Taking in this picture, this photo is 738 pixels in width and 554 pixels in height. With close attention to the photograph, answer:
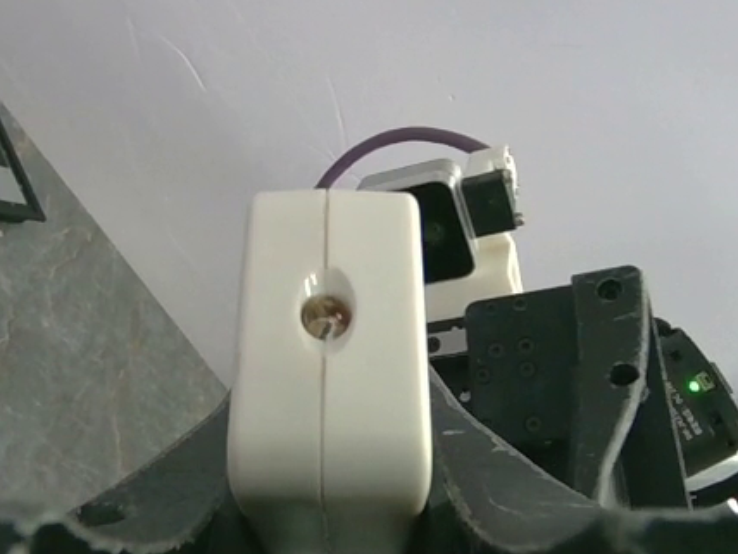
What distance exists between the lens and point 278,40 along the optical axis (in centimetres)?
72.6

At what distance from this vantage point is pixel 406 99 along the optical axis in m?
0.74

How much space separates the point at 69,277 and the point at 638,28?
579mm

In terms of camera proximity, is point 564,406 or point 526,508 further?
point 564,406

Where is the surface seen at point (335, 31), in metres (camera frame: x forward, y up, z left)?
(0.723, 0.239, 0.033)

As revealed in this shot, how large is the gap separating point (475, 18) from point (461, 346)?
0.53 m

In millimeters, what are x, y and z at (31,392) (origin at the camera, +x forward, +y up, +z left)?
(536, -84, 246)

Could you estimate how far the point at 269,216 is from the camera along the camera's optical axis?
0.09m

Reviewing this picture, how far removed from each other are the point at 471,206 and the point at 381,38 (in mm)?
486

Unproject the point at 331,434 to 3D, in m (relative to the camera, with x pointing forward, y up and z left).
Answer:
(0.079, -0.017, 0.004)

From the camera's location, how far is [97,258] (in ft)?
2.35

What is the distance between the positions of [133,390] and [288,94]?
0.32m

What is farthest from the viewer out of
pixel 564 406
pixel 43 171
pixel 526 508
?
pixel 43 171

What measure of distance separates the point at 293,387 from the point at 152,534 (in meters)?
0.02

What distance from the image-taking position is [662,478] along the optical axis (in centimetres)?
21.5

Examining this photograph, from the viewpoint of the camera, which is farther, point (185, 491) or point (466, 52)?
point (466, 52)

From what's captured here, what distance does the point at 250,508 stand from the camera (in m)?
0.08

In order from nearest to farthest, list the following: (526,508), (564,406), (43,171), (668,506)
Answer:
(526,508), (668,506), (564,406), (43,171)

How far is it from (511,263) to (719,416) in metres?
0.10

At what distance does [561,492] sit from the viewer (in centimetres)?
8.1

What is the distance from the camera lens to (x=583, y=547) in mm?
40

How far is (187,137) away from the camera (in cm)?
75.8
